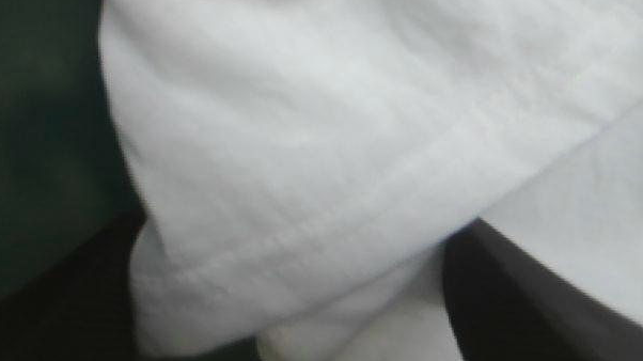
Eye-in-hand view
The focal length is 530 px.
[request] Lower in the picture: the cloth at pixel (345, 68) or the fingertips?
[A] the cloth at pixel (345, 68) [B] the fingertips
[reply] B
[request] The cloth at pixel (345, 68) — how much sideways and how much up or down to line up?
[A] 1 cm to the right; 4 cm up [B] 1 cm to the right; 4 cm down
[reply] A
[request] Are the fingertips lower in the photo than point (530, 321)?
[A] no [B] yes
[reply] A
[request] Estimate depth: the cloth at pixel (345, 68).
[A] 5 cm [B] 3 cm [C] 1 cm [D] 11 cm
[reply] D
